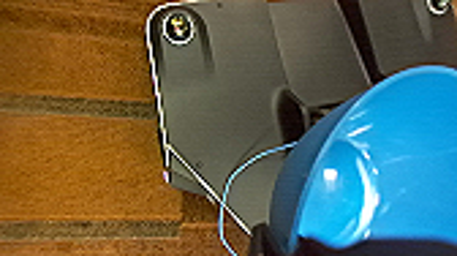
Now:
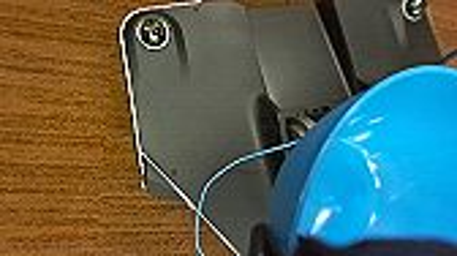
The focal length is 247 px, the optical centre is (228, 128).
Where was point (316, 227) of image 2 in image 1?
hidden
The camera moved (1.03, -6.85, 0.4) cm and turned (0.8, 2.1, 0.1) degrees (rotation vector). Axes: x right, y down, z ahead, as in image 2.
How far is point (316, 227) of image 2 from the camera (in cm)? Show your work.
Same point in image 1: hidden, so can't triangulate
Depth by eye ≈ 17.2 cm
